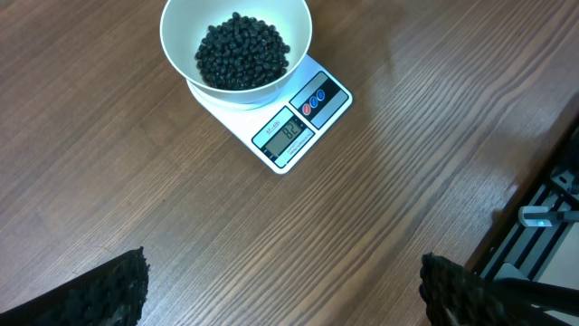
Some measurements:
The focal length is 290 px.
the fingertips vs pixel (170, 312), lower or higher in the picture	higher
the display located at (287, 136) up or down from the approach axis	down
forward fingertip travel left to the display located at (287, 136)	28.7 centimetres
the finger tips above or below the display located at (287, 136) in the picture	below
